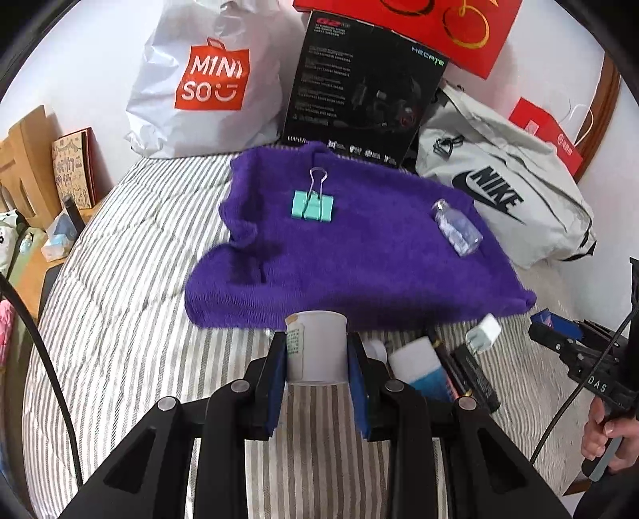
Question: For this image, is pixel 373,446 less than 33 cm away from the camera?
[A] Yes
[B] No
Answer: [A]

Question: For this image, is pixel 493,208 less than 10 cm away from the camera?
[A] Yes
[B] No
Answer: [B]

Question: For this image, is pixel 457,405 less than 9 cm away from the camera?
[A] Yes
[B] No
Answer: [A]

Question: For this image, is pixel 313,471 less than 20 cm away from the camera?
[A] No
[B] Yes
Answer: [B]

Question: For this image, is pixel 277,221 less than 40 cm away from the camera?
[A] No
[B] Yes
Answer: [B]

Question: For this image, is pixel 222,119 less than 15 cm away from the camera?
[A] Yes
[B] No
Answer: [B]

